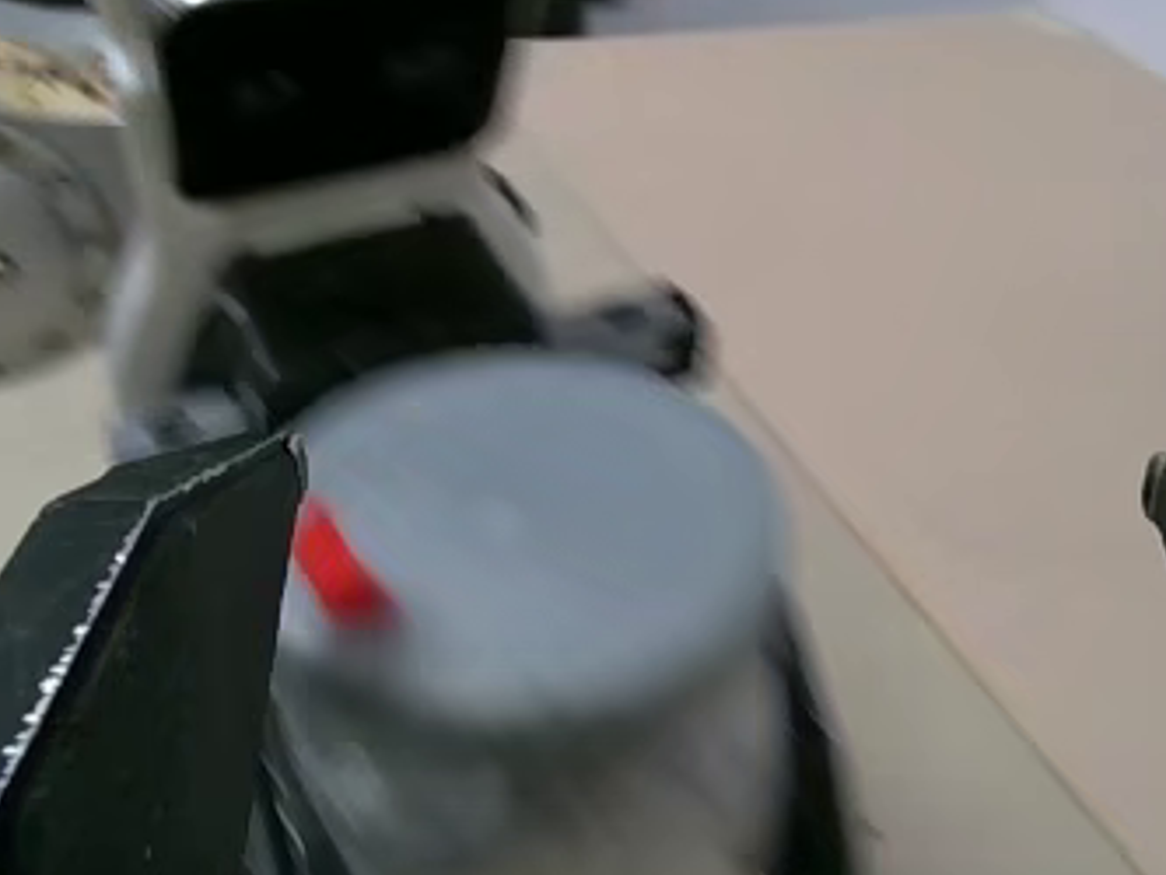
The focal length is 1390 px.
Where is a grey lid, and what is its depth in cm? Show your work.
Location: (568, 526)
Edge pixels: (338, 526), (776, 574)
Size in pixels = √((776 - 338)² + (574 - 526)²) = 441 px
Real size ≈ 3.8 cm
Depth = focal length · real size / size in pixels = 1390 · 3.8 / 441 = 12.0 cm
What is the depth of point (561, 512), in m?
0.122
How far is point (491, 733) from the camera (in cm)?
10.7
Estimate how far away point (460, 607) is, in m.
0.112
